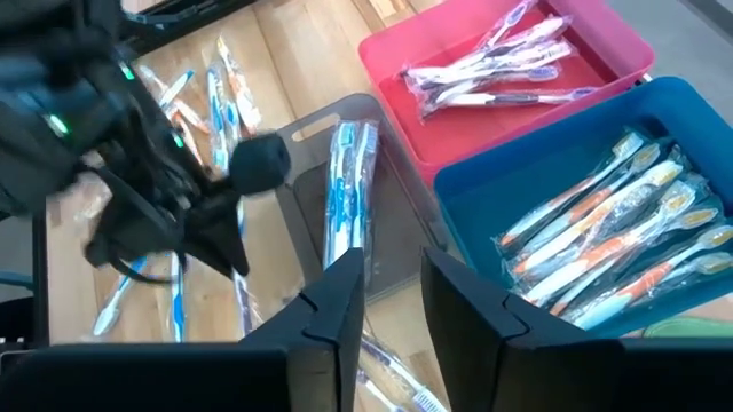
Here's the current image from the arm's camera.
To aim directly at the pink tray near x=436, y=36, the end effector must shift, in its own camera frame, up.
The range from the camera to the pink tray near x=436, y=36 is 45.2 cm.
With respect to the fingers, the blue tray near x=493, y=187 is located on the right.
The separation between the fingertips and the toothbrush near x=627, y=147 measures 37.9 cm.
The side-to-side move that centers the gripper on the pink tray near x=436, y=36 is 7.5 cm to the right.
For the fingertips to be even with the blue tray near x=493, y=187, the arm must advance 28.5 cm.
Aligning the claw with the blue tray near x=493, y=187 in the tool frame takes 12.5 cm to the right and 7.0 cm down.
